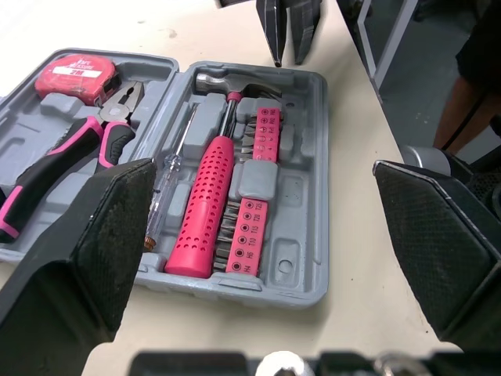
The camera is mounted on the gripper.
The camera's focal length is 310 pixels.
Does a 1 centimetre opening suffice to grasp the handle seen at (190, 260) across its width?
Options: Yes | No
No
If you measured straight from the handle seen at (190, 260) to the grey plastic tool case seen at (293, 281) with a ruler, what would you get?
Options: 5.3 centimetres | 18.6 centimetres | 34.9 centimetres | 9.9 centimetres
5.3 centimetres
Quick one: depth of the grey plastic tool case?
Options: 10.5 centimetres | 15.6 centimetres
15.6 centimetres
